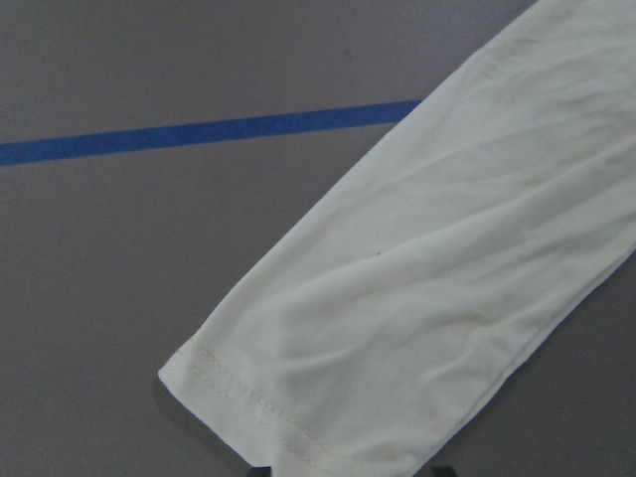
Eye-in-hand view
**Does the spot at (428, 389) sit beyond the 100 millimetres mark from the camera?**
Yes

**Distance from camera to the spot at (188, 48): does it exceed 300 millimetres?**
No

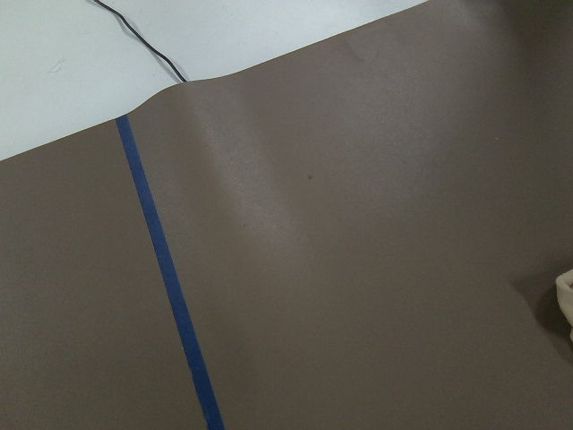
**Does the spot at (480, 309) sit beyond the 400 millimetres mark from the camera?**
No

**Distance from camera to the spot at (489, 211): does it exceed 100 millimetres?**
Yes

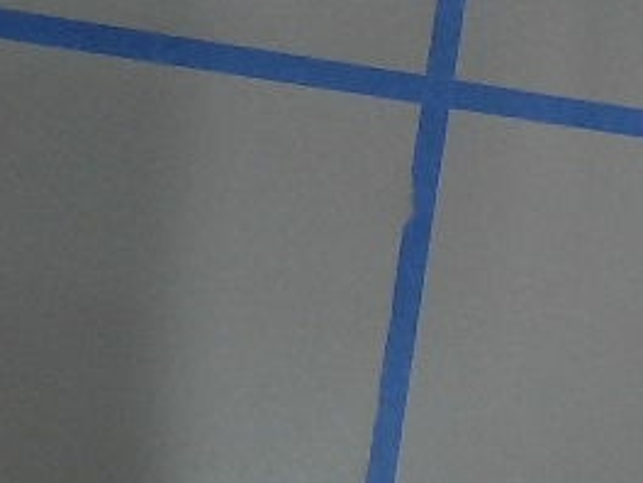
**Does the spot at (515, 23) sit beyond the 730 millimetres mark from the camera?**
No

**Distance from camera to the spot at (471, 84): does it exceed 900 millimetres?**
No

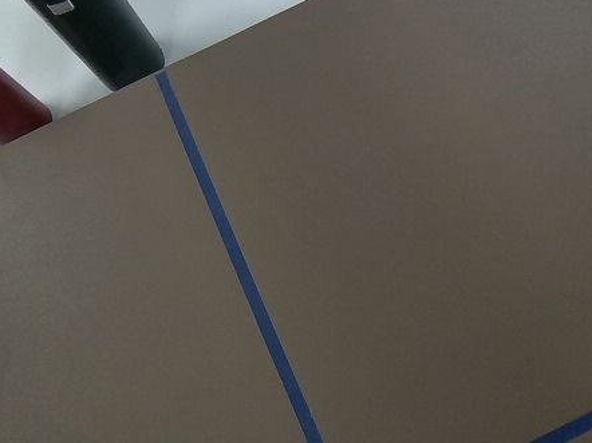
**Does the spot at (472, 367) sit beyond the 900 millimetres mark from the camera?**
No

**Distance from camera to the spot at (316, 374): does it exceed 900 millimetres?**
No

